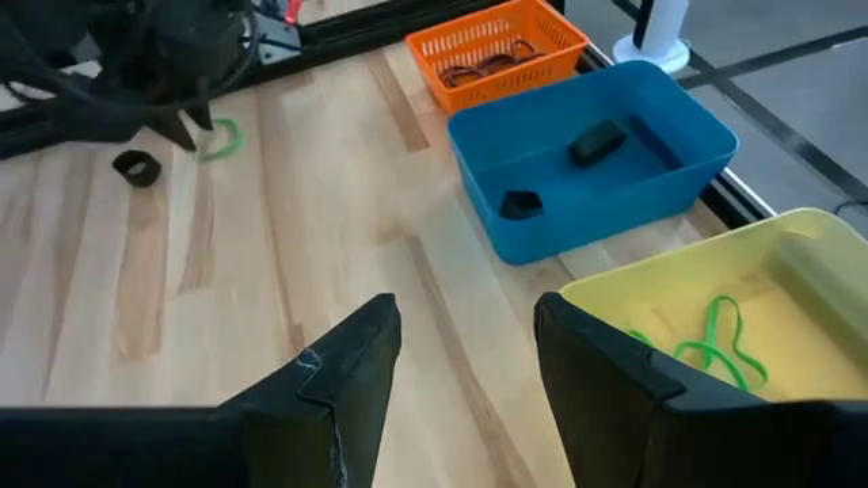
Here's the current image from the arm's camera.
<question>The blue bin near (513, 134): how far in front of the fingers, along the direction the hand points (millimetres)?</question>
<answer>~302 mm</answer>
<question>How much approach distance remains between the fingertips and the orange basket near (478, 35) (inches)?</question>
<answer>~17.0 in</answer>
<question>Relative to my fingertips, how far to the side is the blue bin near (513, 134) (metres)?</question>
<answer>right 0.061 m</answer>
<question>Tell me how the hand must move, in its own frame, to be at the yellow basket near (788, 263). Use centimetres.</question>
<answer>right 22.7 cm, down 6.2 cm, forward 17.1 cm</answer>
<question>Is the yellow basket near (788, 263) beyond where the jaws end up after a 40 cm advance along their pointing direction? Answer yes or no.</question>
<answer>no</answer>
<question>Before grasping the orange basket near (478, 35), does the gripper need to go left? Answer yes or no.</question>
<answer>no</answer>
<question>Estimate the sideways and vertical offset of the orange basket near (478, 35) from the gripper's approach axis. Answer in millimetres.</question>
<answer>right 39 mm, up 95 mm</answer>
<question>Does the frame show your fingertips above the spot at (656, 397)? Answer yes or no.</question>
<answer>yes</answer>
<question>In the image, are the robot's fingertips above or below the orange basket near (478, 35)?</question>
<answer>below</answer>
